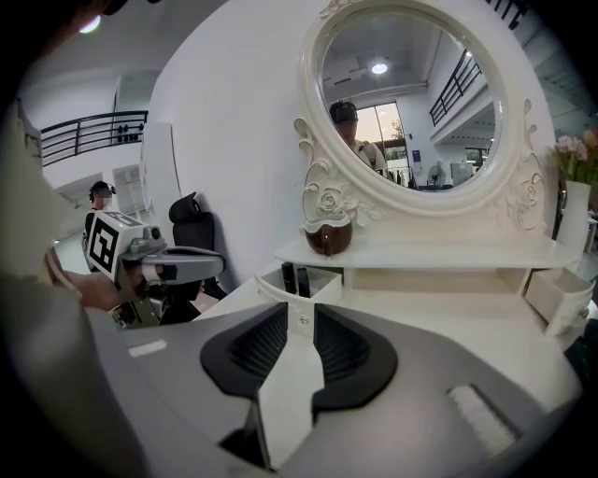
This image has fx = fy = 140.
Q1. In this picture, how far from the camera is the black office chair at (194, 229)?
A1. about 75.9 cm

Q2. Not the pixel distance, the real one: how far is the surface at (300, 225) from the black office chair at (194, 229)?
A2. about 72.8 cm

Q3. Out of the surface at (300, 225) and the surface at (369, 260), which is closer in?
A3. the surface at (369, 260)

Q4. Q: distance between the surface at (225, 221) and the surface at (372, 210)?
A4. about 70.1 cm

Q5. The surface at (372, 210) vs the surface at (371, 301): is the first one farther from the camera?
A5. yes

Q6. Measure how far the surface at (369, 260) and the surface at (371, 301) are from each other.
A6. about 9.1 cm

